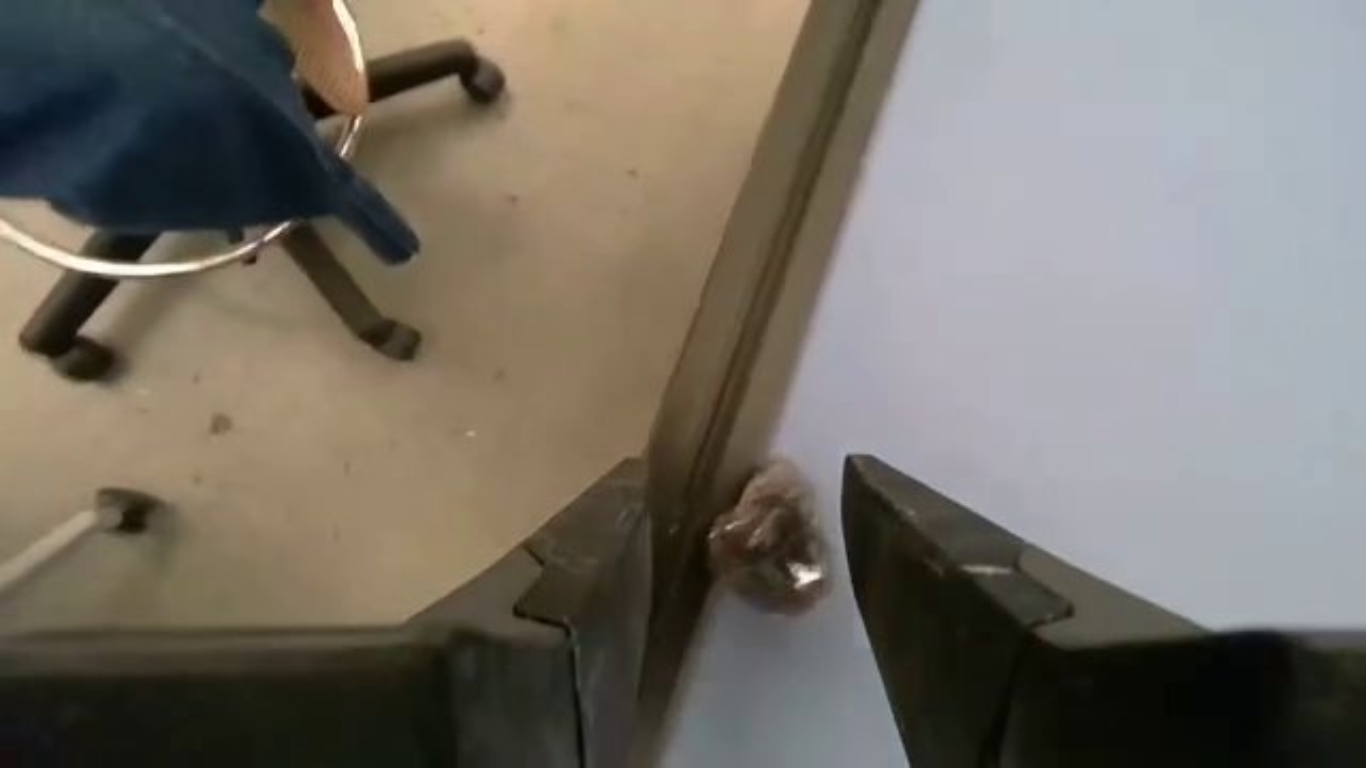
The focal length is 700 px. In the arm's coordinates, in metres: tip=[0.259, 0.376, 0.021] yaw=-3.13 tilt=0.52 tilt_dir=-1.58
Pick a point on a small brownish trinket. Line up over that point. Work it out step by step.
Small brownish trinket: pixel (771, 542)
Going straight down, the gripper lands at: (732, 500)
Gap right in the picture ≈ 0.006 m
Gap up in the picture ≈ -0.007 m
Picture right, in the arm's axes = (cos(yaw), sin(yaw)) = (cos(-3.13), sin(-3.13)) = (-1.000, -0.012)
Picture up, in the arm's axes = (-sin(yaw), cos(yaw)) = (0.012, -1.000)
Move = gap right × picture right + gap up × picture up = 0.006 × (-1.000, -0.012) + (-0.007) × (0.012, -1.000) = (-0.006, 0.007) m
Goal = tip + move = (0.259, 0.376) + (-0.006, 0.007) = (0.253, 0.383) m
Length of the move = √((-0.006)² + 0.007²) = 0.009 m
Lined up before moving (within 0.02 m)? 0.009 < 0.02, so yes
